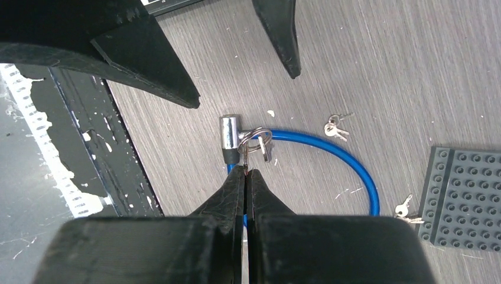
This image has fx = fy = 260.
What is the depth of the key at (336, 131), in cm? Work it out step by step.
Actual size ≈ 3.2 cm
Endpoints: (324, 127), (347, 135)
Apparent size = √((347 - 324)² + (135 - 127)²) = 24 px
Distance = focal length · actual size / apparent size = 260 · 3.2 / 24 = 34.7 cm
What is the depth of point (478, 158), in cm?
30.4
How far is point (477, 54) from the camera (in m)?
0.301
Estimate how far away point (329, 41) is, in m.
0.309
